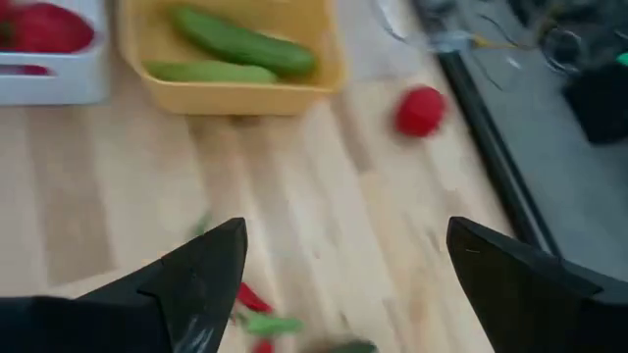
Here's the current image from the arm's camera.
> Operator check: the white basket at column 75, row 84 left or right of TCP?
Left
> How far does the TCP still need to travel forward to reach the level of the green cucumber at column 240, row 45? Use centimetres. No need to be exact.
About 28 cm
> What translation, sideways and vertical only, points the jaws at the green cucumber at column 240, row 45? Use centimetres. No need to be exact.
10 cm to the left, 7 cm up
